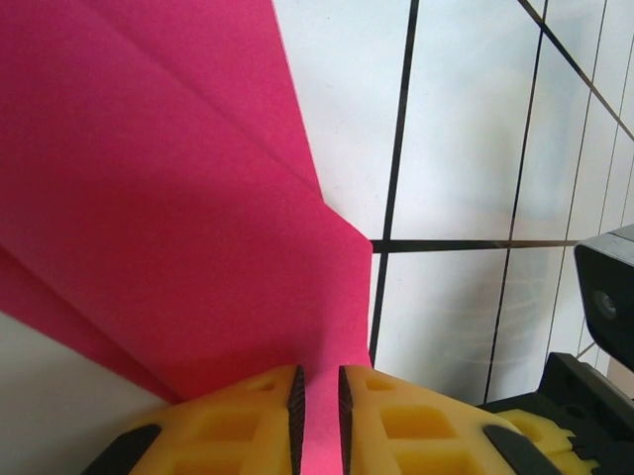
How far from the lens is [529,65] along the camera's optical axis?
172mm

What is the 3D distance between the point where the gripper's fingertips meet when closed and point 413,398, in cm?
2.7

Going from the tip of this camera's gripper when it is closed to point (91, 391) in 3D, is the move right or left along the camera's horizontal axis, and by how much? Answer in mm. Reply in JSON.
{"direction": "left", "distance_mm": 39}

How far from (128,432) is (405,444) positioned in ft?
0.146

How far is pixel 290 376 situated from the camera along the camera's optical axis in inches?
3.26

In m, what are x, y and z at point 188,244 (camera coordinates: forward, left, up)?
(0.067, 0.022, -0.001)

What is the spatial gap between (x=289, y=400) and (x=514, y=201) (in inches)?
6.06

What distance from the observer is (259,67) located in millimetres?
76

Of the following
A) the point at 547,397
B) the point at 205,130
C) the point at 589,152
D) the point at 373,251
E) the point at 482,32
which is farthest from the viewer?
the point at 589,152

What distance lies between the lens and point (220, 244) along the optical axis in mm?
71

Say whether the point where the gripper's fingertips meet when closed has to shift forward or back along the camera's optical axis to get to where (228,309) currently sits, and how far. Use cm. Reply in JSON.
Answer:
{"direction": "back", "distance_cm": 2.0}

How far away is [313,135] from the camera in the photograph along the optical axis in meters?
0.090

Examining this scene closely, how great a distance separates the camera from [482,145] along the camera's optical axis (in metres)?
0.151

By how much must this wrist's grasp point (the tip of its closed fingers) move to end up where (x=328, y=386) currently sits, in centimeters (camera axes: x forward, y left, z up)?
(0.6, -0.2, -0.3)

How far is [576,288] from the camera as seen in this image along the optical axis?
0.296 metres

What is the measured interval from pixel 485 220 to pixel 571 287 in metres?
0.172

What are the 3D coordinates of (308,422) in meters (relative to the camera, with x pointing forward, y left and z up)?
(0.098, 0.002, -0.046)

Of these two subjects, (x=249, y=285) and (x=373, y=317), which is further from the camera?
(x=373, y=317)

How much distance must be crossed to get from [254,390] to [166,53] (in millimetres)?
63

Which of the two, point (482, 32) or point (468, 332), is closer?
point (482, 32)

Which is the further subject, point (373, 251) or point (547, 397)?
point (547, 397)

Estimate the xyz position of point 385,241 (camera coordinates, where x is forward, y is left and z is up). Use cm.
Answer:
(11.6, -2.1, -0.1)

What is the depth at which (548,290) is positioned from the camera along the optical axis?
24.3 cm

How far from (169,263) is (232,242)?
12 mm

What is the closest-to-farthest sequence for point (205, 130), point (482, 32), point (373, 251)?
point (205, 130) < point (373, 251) < point (482, 32)

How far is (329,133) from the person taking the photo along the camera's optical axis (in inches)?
3.69
